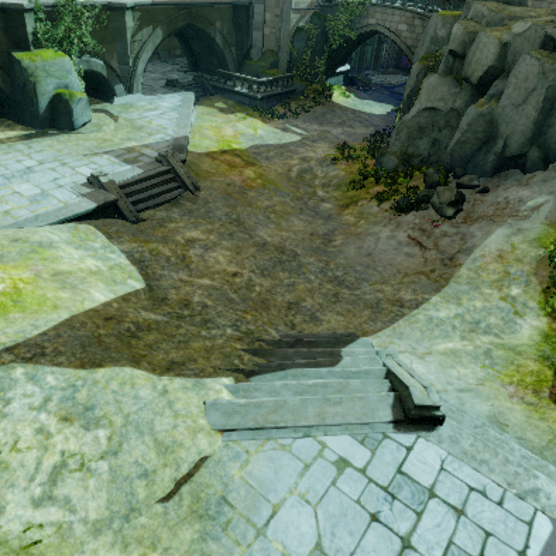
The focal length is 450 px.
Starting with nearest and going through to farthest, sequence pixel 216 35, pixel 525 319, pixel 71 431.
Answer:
1. pixel 71 431
2. pixel 525 319
3. pixel 216 35

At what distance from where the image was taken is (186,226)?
15.3 m

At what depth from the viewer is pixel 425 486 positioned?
7.79 meters

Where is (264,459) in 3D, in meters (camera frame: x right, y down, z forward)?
(-0.23, 2.95, 7.91)

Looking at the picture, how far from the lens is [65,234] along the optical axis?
514 inches

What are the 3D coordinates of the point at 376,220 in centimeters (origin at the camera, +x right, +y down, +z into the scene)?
(367, -221, 1687)

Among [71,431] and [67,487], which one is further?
[71,431]

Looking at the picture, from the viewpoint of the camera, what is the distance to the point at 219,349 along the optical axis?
10.4m

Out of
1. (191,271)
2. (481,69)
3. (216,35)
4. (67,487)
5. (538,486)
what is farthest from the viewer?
(216,35)

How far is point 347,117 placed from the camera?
1131 inches

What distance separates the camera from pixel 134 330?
10.2 meters

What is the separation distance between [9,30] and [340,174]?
52.3 ft

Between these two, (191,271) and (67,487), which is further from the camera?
(191,271)

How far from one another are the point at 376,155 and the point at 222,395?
659 inches

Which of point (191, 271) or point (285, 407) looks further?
point (191, 271)

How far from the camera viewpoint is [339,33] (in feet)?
98.0

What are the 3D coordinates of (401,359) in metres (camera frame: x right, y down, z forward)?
(2.91, 1.85, 11.03)

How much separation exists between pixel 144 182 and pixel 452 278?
437 inches

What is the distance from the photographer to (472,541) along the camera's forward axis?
7.18 metres

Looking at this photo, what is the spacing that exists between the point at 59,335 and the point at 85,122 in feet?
48.0

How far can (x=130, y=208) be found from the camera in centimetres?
1537

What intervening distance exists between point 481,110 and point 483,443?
12.2 metres

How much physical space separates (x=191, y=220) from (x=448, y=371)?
9.50m
